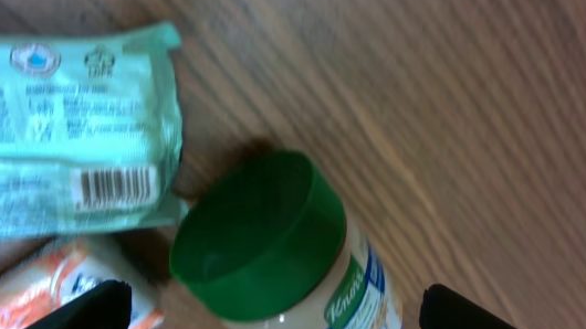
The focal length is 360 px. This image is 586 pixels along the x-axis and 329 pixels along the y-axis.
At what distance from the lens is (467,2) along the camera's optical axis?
0.572 feet

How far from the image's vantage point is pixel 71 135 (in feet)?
0.390

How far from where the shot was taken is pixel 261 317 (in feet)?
0.393

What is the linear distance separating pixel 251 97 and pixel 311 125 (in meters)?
0.032

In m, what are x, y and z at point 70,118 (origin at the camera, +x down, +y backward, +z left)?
(-0.015, -0.117, 0.075)

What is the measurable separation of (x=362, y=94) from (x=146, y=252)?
127mm

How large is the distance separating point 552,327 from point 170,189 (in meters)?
0.338

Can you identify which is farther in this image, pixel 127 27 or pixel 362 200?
pixel 362 200

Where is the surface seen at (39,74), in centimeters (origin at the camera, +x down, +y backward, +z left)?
(-2.8, -10.8, 7.9)

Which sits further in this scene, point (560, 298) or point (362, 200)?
point (560, 298)

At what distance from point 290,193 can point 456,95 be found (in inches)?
4.62

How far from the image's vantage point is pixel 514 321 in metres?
0.287

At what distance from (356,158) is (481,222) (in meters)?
0.108

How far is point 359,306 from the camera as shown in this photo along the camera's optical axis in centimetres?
12.9

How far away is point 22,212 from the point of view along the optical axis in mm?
121

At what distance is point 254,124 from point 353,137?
5.1cm

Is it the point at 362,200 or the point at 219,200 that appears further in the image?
the point at 362,200

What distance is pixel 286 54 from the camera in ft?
0.508

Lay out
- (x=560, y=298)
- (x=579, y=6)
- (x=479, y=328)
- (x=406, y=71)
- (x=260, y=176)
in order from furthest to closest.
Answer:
(x=560, y=298) → (x=579, y=6) → (x=406, y=71) → (x=260, y=176) → (x=479, y=328)

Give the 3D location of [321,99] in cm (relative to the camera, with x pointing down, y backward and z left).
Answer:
(-3.0, -16.7, -1.3)

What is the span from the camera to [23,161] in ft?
0.379

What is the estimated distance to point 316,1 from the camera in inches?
5.95

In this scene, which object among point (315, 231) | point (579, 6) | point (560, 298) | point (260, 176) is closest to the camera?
point (315, 231)
